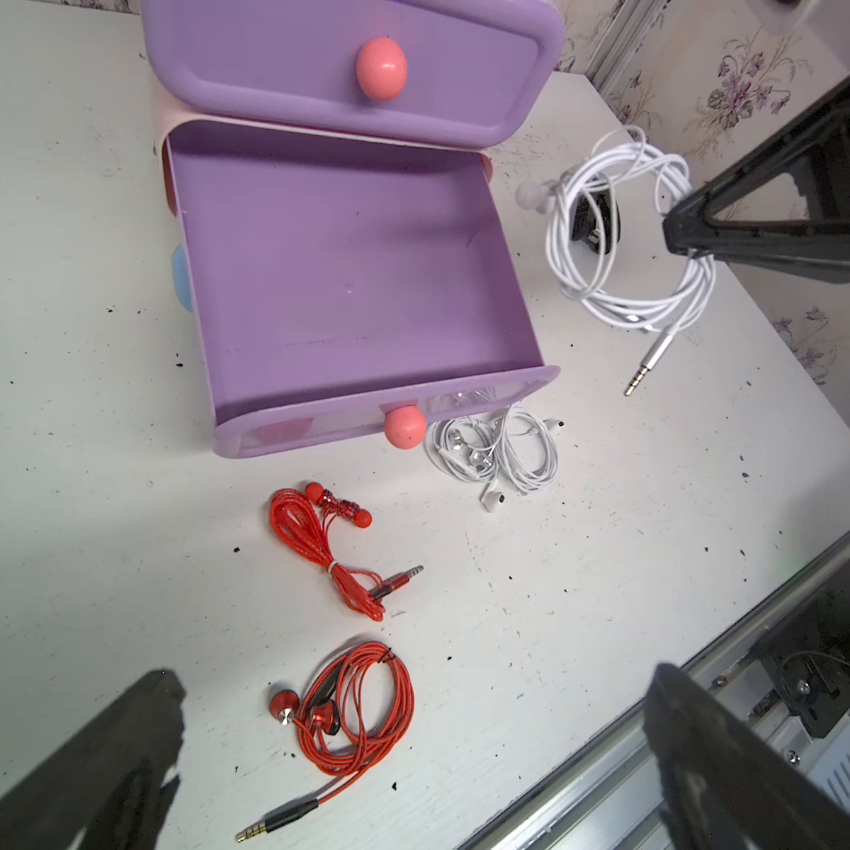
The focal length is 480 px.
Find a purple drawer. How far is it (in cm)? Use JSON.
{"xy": [259, 60], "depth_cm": 21.4}
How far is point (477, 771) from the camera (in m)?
0.283
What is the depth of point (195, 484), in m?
0.298
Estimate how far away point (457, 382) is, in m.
0.269
